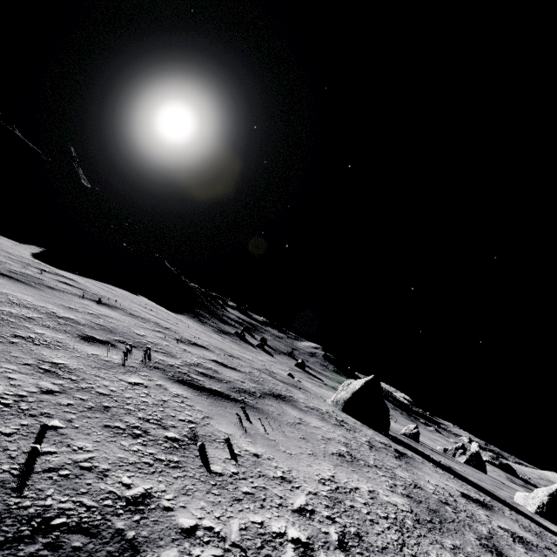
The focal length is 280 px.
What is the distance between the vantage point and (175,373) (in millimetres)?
3193

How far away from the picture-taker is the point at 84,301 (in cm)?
511

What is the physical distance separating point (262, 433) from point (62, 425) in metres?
1.59

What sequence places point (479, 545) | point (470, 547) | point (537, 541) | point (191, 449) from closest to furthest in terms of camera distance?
point (191, 449) < point (470, 547) < point (479, 545) < point (537, 541)

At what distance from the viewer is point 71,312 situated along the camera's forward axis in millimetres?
3795

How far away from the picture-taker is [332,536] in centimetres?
146

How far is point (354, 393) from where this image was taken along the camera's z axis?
7195 millimetres

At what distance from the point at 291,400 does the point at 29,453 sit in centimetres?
399

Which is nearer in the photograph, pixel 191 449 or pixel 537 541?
pixel 191 449

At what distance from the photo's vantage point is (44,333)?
2.57m

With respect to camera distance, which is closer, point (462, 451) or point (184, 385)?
point (184, 385)

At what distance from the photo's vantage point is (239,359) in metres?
7.64

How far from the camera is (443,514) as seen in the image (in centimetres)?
257

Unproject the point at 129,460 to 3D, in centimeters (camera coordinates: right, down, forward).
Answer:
(-73, 89, 136)

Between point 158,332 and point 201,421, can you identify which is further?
point 158,332

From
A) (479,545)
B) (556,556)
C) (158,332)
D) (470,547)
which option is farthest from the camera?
(158,332)

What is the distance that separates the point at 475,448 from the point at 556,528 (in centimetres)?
6823

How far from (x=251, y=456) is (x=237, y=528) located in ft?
2.42

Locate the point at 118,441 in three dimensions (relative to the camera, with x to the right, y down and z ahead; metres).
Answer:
(-0.84, 0.86, 1.47)

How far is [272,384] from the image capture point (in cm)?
536

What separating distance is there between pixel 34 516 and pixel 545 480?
404ft

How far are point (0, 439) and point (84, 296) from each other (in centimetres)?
532

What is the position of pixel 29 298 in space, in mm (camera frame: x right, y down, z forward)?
(-3223, 253, 3600)
